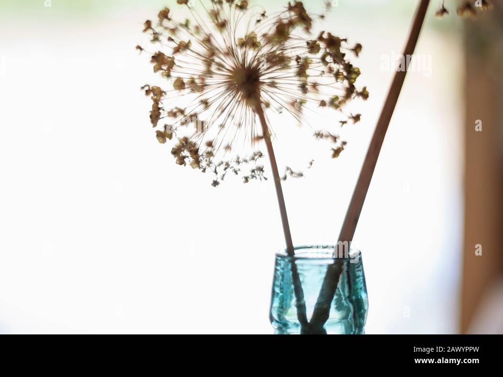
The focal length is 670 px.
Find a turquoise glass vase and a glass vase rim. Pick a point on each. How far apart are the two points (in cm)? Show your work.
Turquoise glass vase: at (318, 292), depth ≈ 33.8 cm
Glass vase rim: at (320, 255), depth ≈ 35.2 cm
Gap in the image plane ≈ 1.7 cm
Depth gap = 35.2 - 33.8 = 1.4 cm
Straight-line distance = sqrt(gap in the image plane^2 + depth gap^2) = sqrt(1.7^2 + 1.4^2) = 2.2 cm
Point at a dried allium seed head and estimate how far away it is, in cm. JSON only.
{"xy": [240, 76], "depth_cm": 36.1}
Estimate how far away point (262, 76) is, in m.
0.36
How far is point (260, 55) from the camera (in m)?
0.36
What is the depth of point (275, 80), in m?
0.37
